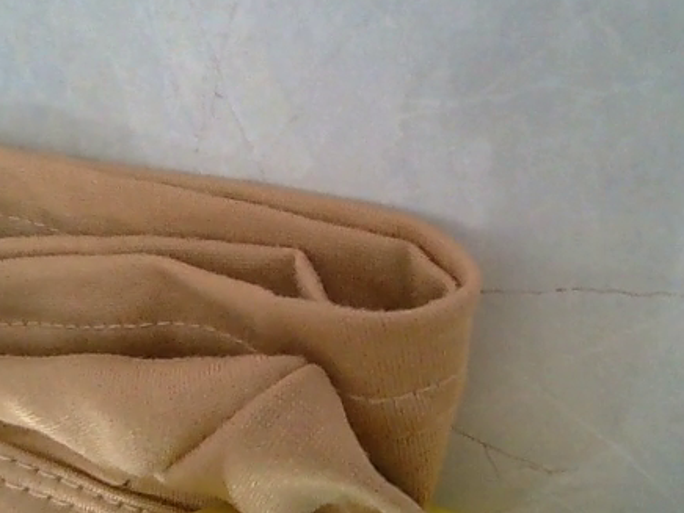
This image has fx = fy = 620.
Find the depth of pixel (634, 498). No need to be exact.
8 centimetres

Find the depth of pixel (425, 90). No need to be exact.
8 centimetres

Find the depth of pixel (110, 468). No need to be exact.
8 centimetres

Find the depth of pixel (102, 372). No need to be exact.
7 centimetres

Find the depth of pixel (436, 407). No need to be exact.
7 centimetres

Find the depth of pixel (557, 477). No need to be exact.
8 centimetres

